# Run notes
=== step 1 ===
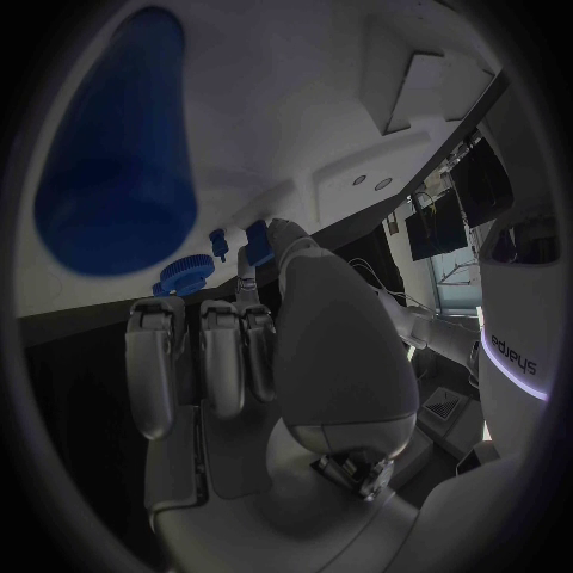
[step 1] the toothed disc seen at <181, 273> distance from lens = 13.5 centimeters
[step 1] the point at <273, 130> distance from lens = 6.0 centimeters
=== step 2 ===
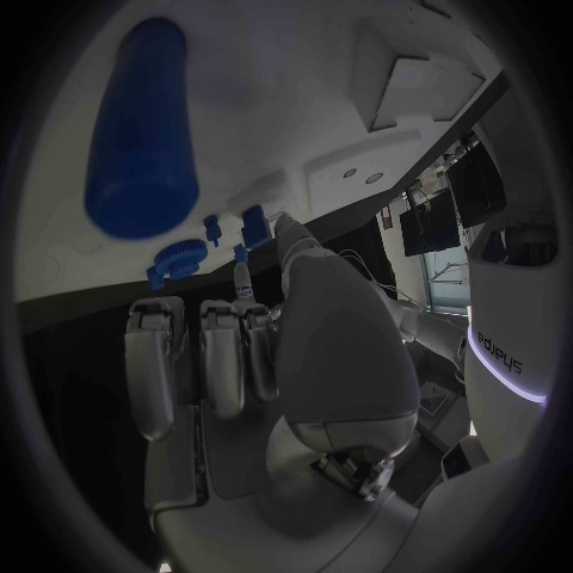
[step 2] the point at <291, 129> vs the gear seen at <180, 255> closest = the point at <291, 129>
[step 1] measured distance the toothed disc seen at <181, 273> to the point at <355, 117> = 16.6 centimeters
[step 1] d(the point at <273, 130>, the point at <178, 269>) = 12.4 centimeters
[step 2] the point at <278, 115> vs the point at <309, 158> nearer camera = the point at <278, 115>
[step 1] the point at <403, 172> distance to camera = 13.3 centimeters
